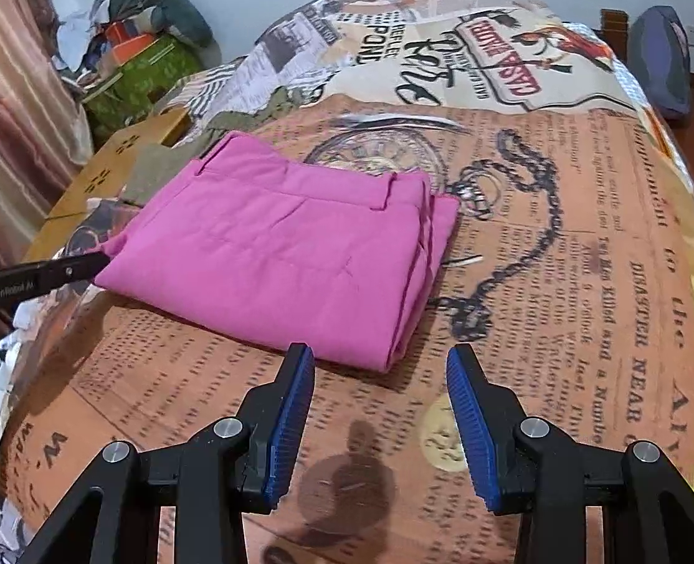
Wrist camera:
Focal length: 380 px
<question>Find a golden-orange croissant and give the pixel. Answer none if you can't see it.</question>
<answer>none</answer>
